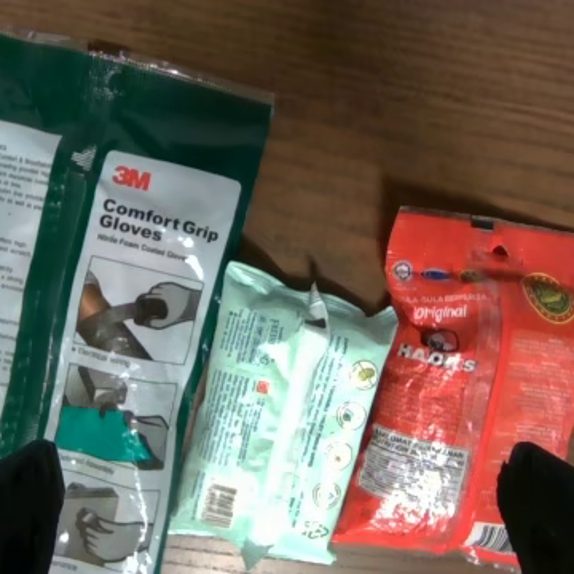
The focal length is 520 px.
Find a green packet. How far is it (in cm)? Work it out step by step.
Pixel: (300, 348)
Opposite edges: (201, 403), (360, 446)
Span in pixels = √((360 − 201)² + (446 − 403)²) = 165 px
Physical span ≈ 7.3 cm
Distance from the camera = focal length × physical span / span in pixels = 520 × 7.3 / 165 = 23.0 cm
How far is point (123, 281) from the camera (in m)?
0.22
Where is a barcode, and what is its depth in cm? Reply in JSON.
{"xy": [488, 536], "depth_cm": 23.4}
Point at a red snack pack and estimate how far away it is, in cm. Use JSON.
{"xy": [495, 281], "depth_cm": 23.2}
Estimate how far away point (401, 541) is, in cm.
23.9
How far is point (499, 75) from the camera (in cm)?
25.6
